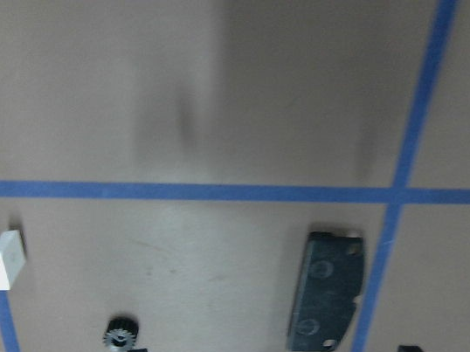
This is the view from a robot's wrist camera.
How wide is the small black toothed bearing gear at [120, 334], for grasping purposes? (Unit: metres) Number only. 0.019
